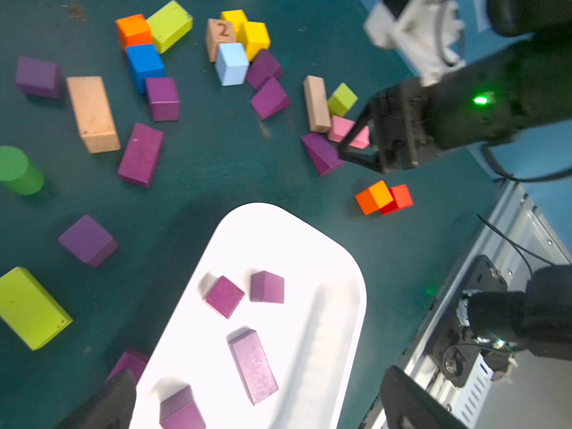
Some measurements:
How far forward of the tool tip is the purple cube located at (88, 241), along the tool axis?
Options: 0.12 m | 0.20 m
0.12 m
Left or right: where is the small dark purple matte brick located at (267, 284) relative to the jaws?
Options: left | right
right
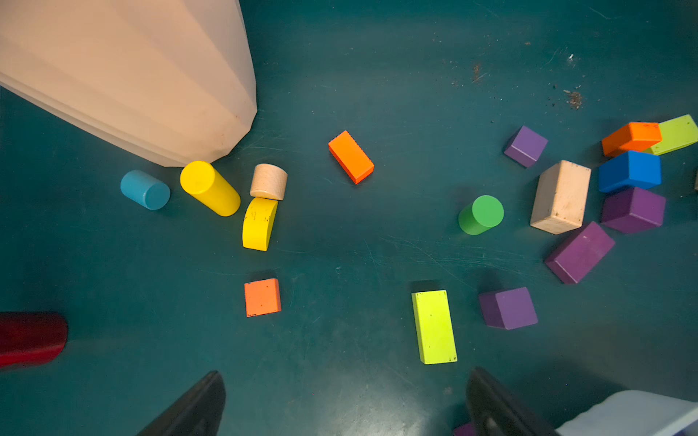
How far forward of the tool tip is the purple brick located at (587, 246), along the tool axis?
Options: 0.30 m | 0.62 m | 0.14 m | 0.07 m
0.14 m
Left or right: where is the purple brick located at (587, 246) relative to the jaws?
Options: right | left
right
